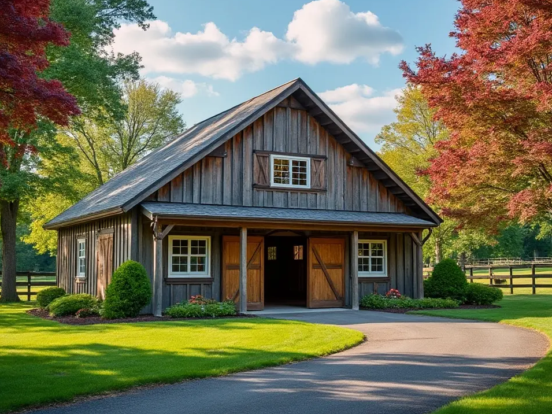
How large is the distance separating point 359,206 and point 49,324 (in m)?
10.8

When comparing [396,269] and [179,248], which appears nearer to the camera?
[179,248]

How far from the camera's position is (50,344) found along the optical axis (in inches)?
463

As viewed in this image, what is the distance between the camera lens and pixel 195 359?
9.91 meters

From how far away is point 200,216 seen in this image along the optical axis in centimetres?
1695

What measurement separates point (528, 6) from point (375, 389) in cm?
1358

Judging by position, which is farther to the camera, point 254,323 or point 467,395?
point 254,323

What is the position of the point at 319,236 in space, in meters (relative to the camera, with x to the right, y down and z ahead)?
(1.49, 0.99, 20.92)

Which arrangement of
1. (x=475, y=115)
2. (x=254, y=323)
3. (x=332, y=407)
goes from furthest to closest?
(x=475, y=115) > (x=254, y=323) > (x=332, y=407)

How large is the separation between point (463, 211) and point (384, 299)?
385 cm

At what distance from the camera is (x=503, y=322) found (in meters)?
15.3

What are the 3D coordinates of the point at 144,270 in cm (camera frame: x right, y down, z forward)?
(-355, 172, 1659)

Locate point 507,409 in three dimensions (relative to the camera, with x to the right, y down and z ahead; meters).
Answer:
(2.52, 2.20, 6.69)

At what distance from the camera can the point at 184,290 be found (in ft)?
60.4

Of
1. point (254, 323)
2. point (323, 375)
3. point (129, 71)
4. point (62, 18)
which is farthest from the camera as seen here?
point (129, 71)

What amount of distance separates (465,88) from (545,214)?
10199 millimetres

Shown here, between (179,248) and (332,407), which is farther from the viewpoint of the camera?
(179,248)

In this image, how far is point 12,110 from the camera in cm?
1230

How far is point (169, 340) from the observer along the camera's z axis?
12.0 meters

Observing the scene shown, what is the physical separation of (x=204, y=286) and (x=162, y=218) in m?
3.08

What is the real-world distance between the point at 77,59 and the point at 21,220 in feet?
28.8

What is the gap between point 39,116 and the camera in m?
22.7

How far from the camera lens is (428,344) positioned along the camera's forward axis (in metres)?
11.5
